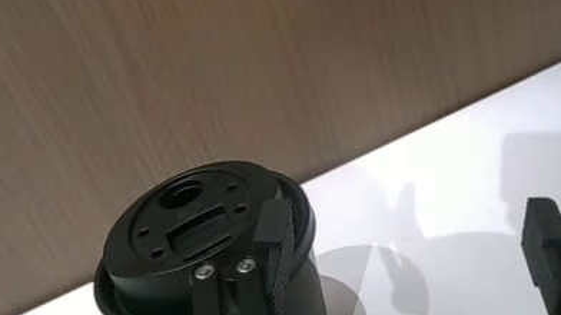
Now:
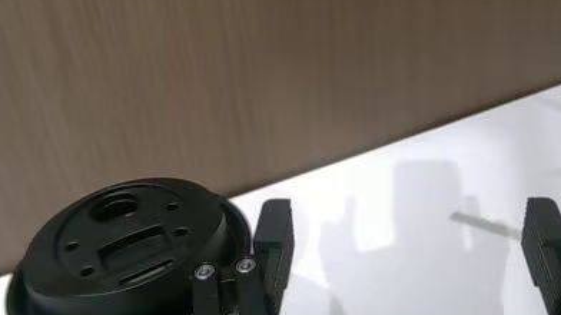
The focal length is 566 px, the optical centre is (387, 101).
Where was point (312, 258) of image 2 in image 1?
[386, 229]
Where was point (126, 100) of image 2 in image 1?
[195, 96]
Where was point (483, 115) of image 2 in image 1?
[555, 69]
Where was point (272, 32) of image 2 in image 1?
[324, 11]
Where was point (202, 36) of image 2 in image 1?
[256, 25]
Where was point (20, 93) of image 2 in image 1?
[99, 100]
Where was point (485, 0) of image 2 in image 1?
out of view
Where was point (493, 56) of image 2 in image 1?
[559, 7]
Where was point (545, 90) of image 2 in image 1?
out of view
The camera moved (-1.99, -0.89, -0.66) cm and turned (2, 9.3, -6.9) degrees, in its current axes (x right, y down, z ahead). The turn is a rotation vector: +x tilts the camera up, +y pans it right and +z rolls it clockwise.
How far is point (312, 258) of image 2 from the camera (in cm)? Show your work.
In image 1: (386, 229)
Lens distortion: small
Corrected for the turn = (386, 229) rotated by (-2, -9.3, 6.9) degrees = (276, 245)
Shift in x = 276 − 312 = -36 px
Pixels from centre = 276 − 387 = -111 px
Depth = (focal length × move right − pixels from centre × move ahead) ÷ shift = (566 × (-1.99) − (-111) × (-0.66)) ÷ (-36) = (-1126.34 − 73.26) ÷ (-36) = -1199.6 ÷ (-36) = 33.3 cm
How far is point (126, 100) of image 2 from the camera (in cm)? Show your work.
In image 1: (195, 96)
Lens distortion: small
Corrected for the turn = (195, 96) rotated by (-2, -9.3, 6.9) degrees = (87, 86)
Shift in x = 87 − 126 = -39 px
Pixels from centre = 87 − 387 = -300 px
Depth = (focal length × move right − pixels from centre × move ahead) ÷ shift = (566 × (-1.99) − (-300) × (-0.66)) ÷ (-39) = (-1126.34 − 198) ÷ (-39) = -1324.34 ÷ (-39) = 34.0 cm
